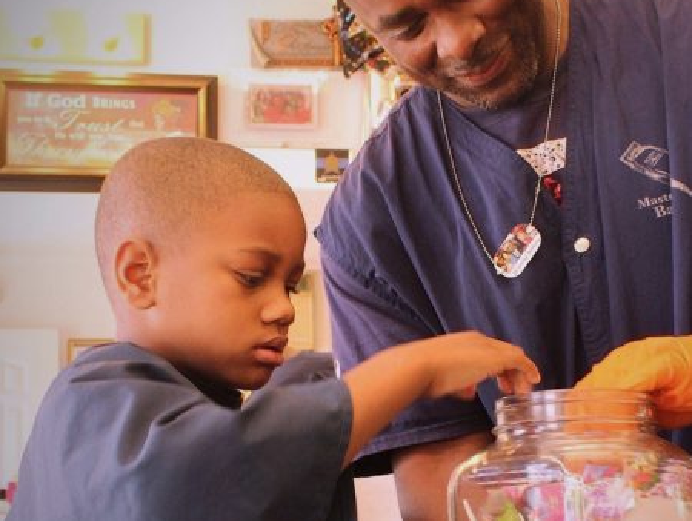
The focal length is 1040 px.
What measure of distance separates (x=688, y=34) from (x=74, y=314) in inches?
50.3

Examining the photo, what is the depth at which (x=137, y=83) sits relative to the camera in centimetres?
201

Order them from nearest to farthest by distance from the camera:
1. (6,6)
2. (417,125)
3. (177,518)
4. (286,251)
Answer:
(177,518)
(286,251)
(417,125)
(6,6)

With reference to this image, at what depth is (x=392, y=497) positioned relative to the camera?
2.11m

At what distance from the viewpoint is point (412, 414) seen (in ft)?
3.37

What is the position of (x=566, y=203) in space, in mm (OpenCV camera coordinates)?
(229, -58, 1068)

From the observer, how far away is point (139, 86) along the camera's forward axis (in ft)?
6.60

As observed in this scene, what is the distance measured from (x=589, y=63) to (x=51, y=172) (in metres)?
1.16

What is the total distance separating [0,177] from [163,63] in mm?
371

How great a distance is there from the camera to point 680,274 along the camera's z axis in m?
0.99

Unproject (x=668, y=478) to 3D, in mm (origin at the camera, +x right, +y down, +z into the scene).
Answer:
(220, 149, 689)

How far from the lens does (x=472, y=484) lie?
784 mm

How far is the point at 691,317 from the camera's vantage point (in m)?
0.98

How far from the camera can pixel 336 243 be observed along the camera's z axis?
119 centimetres

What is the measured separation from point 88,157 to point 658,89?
1.21m

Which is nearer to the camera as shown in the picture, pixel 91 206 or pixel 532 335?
pixel 532 335

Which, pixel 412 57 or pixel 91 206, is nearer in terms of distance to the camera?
pixel 412 57

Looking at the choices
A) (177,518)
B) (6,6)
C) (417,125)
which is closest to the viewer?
(177,518)

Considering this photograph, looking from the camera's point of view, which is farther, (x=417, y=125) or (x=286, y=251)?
(x=417, y=125)

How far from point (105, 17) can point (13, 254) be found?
461 millimetres

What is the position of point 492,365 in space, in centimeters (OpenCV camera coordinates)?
(12, 9, 84)

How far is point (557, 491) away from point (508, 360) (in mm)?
181

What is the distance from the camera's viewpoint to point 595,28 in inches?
44.1
